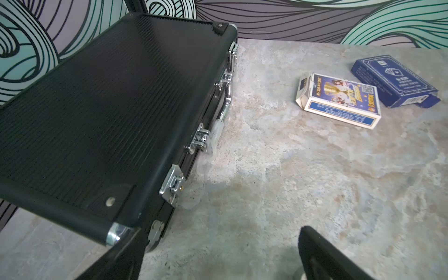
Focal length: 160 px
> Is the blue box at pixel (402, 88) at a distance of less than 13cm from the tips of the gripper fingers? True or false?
false
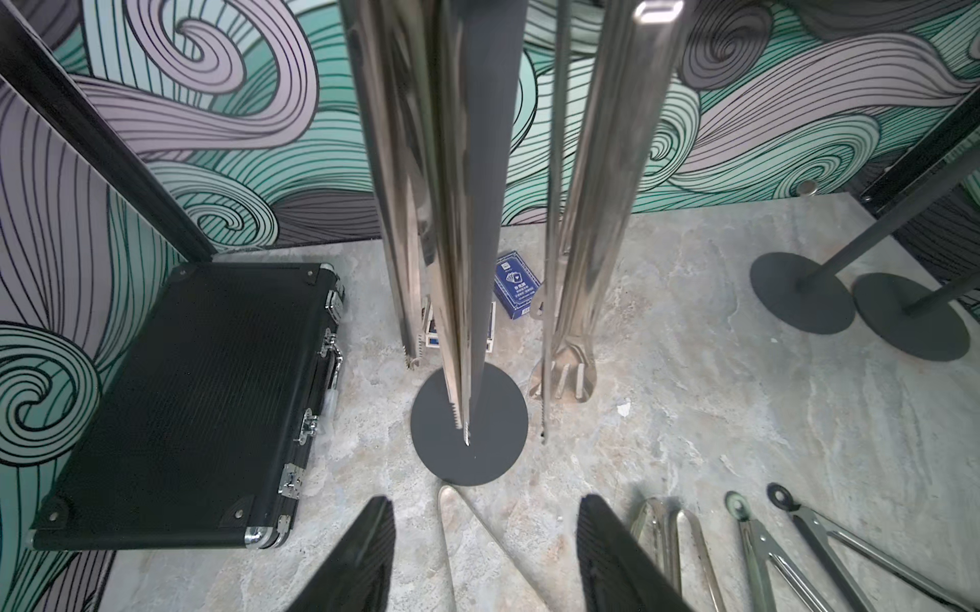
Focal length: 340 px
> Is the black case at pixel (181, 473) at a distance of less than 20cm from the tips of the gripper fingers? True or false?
false
